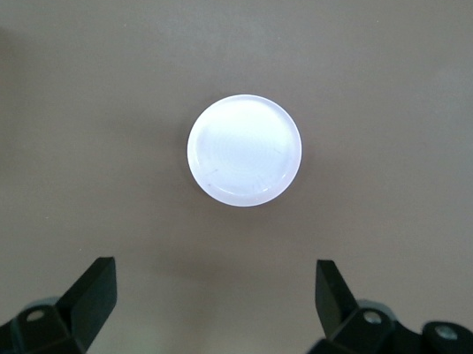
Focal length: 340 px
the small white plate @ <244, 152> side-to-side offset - right by 0.019 m
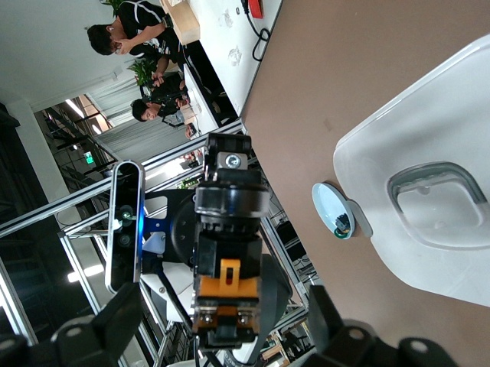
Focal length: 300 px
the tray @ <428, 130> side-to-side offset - right by 0.178 m
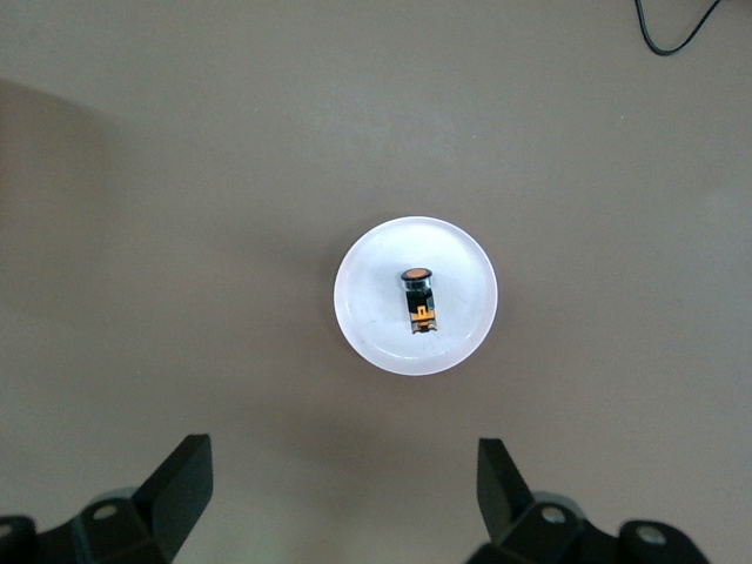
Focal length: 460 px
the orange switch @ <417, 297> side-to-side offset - right by 0.056 m
